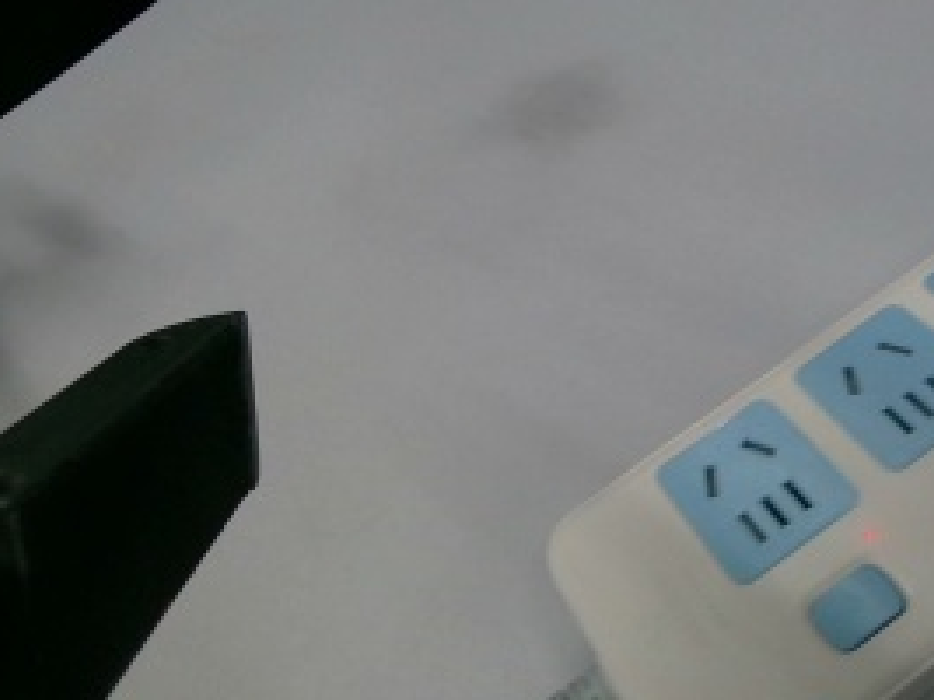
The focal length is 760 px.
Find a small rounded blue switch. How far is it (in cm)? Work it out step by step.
Position in the image: (865, 603)
Edges: (824, 632), (891, 581)
Span in pixels = √((891 - 824)² + (632 - 581)²) = 84 px
True span ≈ 1.7 cm
Distance from the camera = focal length · true span / span in pixels = 760 · 1.7 / 84 = 15.4 cm
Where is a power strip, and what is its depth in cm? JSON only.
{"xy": [795, 565], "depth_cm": 16.1}
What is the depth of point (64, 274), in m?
0.38
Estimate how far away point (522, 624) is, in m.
0.20
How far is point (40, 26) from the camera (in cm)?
77.6
